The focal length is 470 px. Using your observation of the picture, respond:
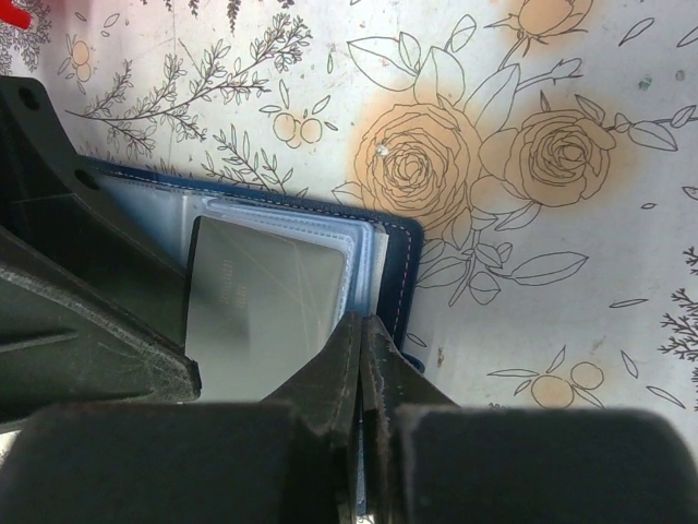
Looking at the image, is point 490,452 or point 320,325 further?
point 320,325

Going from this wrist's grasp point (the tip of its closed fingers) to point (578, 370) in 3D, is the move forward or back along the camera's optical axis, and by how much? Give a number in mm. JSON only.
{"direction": "back", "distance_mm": 19}

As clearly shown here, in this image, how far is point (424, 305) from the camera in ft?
0.485

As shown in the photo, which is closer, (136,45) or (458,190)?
(458,190)

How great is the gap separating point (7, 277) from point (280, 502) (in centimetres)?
12.3

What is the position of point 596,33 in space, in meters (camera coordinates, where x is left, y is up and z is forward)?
(-0.064, 0.059, 0.119)

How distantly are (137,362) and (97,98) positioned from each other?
0.409 ft

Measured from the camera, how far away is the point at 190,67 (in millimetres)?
175

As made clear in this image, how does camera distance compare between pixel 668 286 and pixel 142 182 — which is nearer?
pixel 668 286

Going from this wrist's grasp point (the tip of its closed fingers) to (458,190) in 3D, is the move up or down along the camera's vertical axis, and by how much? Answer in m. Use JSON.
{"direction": "up", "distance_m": 0.041}

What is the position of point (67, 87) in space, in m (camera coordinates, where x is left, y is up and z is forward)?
(0.120, 0.074, 0.205)

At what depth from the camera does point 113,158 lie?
0.649 ft

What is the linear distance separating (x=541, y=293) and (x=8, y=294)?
0.146 metres

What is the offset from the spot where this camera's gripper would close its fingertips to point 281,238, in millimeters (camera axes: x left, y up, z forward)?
(26, 28, 4)

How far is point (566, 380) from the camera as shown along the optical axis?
13.2 cm

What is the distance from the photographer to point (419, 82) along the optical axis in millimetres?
140

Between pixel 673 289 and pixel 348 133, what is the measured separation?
0.102m

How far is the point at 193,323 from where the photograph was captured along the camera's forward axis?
168 mm

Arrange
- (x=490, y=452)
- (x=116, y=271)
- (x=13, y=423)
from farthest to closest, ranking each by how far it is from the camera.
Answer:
(x=116, y=271) > (x=13, y=423) > (x=490, y=452)

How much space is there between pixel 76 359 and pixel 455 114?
128 millimetres

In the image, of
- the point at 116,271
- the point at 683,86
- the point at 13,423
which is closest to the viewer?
the point at 683,86

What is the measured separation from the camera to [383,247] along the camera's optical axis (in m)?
0.146

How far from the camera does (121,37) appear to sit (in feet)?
0.616

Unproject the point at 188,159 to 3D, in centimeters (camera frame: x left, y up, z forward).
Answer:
(6.1, 3.9, 18.1)

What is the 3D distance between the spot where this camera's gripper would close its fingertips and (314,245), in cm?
2.9

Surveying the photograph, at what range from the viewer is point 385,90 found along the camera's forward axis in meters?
0.145
